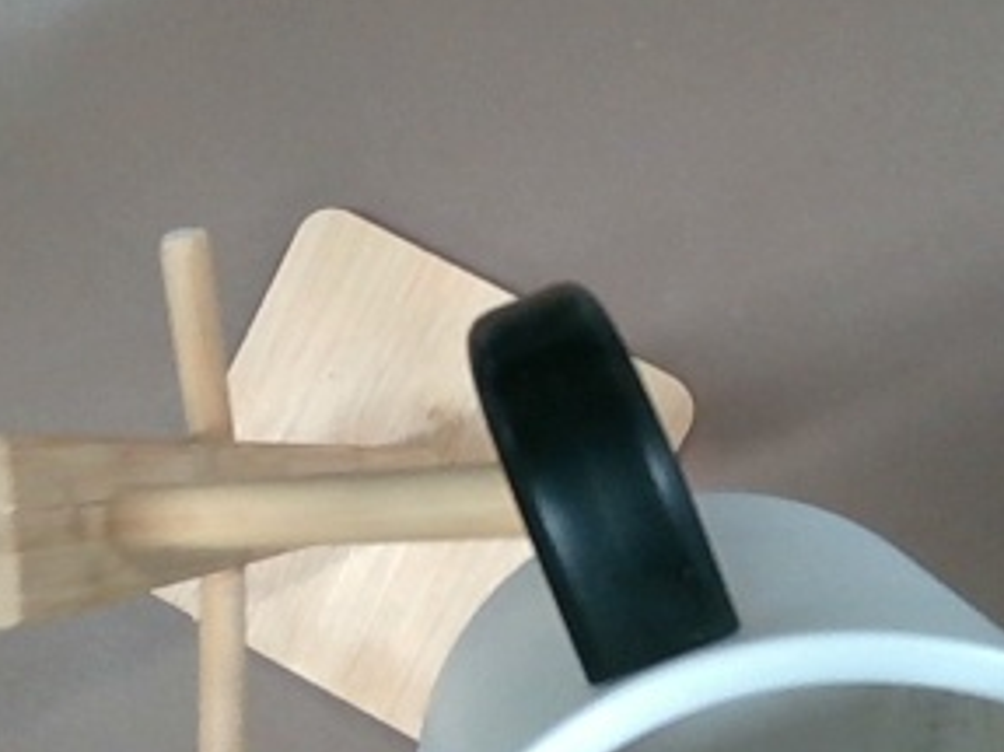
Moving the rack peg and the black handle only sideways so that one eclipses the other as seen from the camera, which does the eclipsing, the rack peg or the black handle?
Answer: the black handle
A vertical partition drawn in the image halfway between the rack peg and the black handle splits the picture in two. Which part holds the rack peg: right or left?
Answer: left
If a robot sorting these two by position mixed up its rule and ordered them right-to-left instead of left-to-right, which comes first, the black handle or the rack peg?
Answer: the black handle
